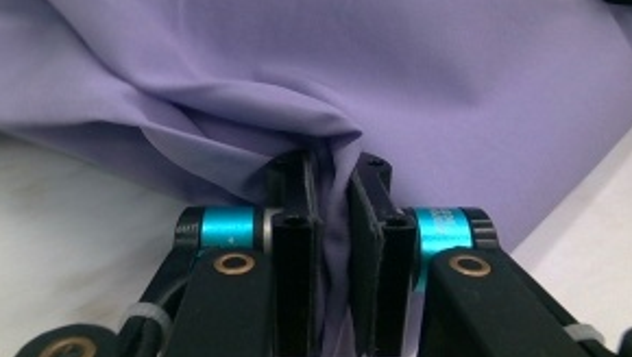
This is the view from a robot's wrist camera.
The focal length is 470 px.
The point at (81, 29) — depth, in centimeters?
The camera sees the point at (81, 29) at a depth of 10.2 centimeters.
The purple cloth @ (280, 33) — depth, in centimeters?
The camera sees the purple cloth @ (280, 33) at a depth of 11.8 centimeters.
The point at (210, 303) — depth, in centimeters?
The camera sees the point at (210, 303) at a depth of 6.2 centimeters.
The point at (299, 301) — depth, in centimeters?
The camera sees the point at (299, 301) at a depth of 8.0 centimeters.
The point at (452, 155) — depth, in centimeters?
The camera sees the point at (452, 155) at a depth of 11.3 centimeters.
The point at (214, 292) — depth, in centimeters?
The camera sees the point at (214, 292) at a depth of 6.4 centimeters.
